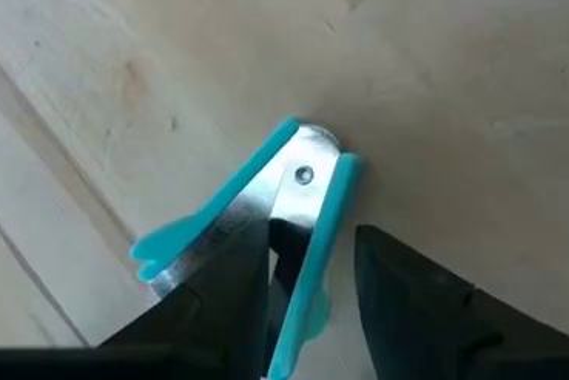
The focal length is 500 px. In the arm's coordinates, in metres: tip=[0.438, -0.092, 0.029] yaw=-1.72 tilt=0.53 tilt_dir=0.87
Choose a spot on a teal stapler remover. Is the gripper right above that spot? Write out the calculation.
Teal stapler remover: at (278, 206)
Where the gripper would land: (312, 245)
Error right in the picture: about -0.007 m
Error up in the picture: about 0.008 m
Picture right, in the arm's axes = (cos(yaw), sin(yaw)) = (cos(-1.72), sin(-1.72)) = (-0.149, -0.989)
Picture up, in the arm's axes = (-sin(yaw), cos(yaw)) = (0.989, -0.149)
Move = error right * picture right + error up * picture up = -0.007 * (-0.149, -0.989) + 0.008 * (0.989, -0.149) = (0.009, 0.006) m
Target = tip + move = (0.438, -0.092) + (0.009, 0.006) = (0.447, -0.086) m
Length of the move = sqrt(0.009^2 + 0.006^2) = 0.011 m
Lined up (within 0.02 m)? 0.011 < 0.02, so yes
